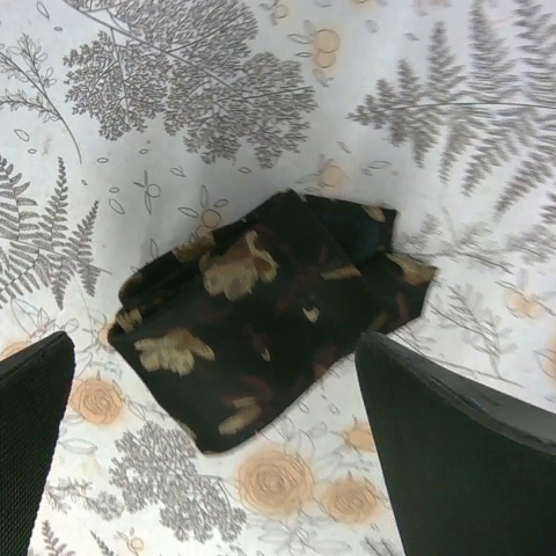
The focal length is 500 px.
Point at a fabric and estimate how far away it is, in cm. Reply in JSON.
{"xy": [249, 307], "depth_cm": 19.7}
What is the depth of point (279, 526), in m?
0.276
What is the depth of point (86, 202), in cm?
25.3
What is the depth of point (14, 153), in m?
0.252
